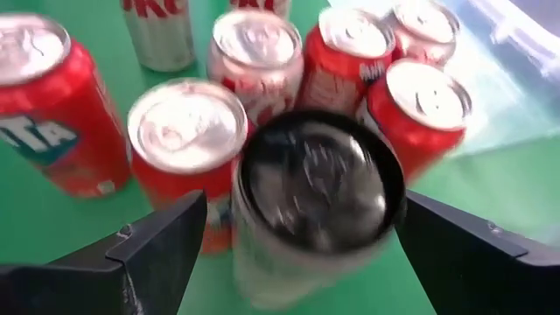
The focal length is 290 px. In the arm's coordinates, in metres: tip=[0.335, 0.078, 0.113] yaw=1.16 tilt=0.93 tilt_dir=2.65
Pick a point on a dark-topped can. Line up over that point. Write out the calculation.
Dark-topped can: pixel (311, 187)
Spot straight below the gripper: (306, 205)
Error right in the picture ≈ -0.001 m
Error up in the picture ≈ 0.001 m
Picture right, in the arm's axes = (cos(yaw), sin(yaw)) = (cos(1.16), sin(1.16)) = (0.399, 0.917)
Picture up, in the arm's axes = (-sin(yaw), cos(yaw)) = (-0.917, 0.399)
Move = error right × picture right + error up × picture up = -0.001 × (0.399, 0.917) + 0.001 × (-0.917, 0.399) = (-0.001, -0.001) m
New position = tip + move = (0.335, 0.078) + (-0.001, -0.001) = (0.334, 0.077) m
Length of the move = √((-0.001)² + (-0.001)²) = 0.001 m
Already lined up (within 0.02 m)? 0.001 < 0.02, so yes
